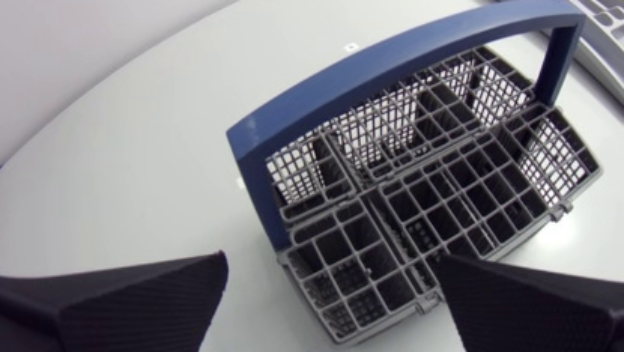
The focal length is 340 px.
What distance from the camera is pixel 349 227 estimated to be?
0.192 metres

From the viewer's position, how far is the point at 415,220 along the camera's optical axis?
18.9 centimetres

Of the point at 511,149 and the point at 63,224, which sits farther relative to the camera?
the point at 63,224

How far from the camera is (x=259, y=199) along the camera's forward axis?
14.5 centimetres

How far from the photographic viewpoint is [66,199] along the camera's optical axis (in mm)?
406

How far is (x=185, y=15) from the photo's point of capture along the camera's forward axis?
55.2cm

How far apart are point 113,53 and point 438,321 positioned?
0.645 metres

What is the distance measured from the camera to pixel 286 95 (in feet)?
0.403

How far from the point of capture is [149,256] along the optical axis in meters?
0.338

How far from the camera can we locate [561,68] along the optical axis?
173mm

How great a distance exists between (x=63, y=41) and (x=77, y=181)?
0.840ft

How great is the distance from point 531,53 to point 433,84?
0.961ft

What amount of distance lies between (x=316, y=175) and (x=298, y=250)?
0.171 feet

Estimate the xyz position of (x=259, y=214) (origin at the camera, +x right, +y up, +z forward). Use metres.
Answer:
(-0.024, -0.017, 0.153)

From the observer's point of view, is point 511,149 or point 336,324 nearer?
point 336,324

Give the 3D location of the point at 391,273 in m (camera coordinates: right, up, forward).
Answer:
(0.042, -0.052, 0.174)

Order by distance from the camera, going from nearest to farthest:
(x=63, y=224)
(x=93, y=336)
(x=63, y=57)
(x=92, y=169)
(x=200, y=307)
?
1. (x=93, y=336)
2. (x=200, y=307)
3. (x=63, y=224)
4. (x=92, y=169)
5. (x=63, y=57)

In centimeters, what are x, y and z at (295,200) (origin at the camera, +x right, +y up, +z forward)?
(-1.0, -1.5, 20.6)

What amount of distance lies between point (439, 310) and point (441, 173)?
5.43 inches

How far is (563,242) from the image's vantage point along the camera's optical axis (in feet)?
0.868

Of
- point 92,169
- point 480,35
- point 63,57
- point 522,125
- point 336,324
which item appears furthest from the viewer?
point 63,57

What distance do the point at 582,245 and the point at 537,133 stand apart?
6.19 inches
